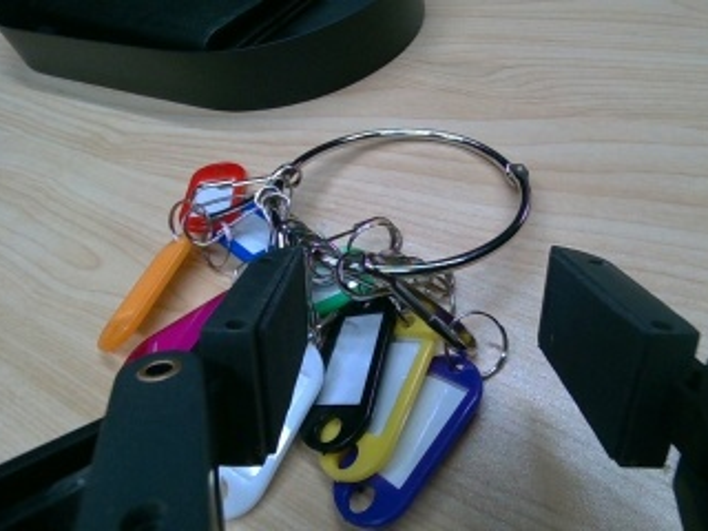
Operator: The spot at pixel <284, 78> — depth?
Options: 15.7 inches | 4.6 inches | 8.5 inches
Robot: 8.5 inches
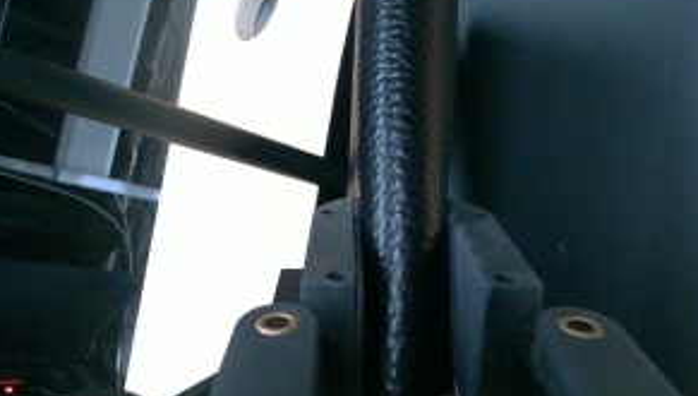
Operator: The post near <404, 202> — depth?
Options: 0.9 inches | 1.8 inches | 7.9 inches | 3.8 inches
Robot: 3.8 inches
